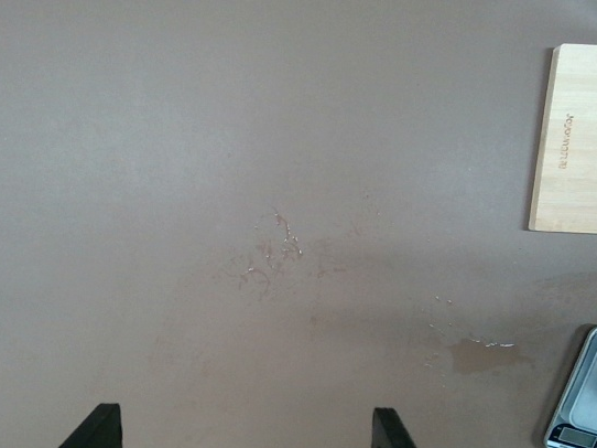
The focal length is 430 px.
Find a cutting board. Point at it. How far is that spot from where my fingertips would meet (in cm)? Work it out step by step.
Where the fingertips would meet: pixel (247, 431), depth ≈ 16.4 cm
Cutting board: pixel (577, 190), depth ≈ 57.5 cm
Forward = object depth - fingertip depth = 57.5 - 16.4 = 41.1 cm
Right of the fingertips ≈ 42.2 cm
Down from the fingertips ≈ -17.0 cm
Total distance = √(forward² + right² + down²) = √(41.1² + 42.2² + (-17.0)²) = 61.3 cm
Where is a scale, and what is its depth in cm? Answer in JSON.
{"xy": [585, 430], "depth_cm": 60.7}
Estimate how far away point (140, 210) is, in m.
0.584
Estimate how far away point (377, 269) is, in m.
0.602
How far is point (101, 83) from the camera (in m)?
0.556
